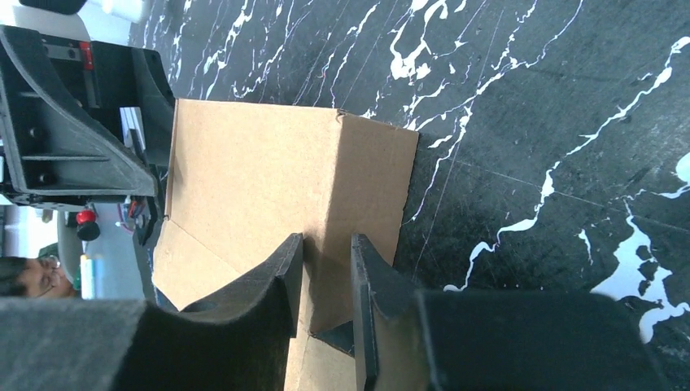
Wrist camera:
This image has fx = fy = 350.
Operator: In this picture, the box at column 283, row 170 is left of the gripper or right?
Robot: Left.
Operator: Compute the distance along the gripper's forward axis from the finger tips to the box at column 283, row 170. No need to be exact.
Robot: 29 mm.
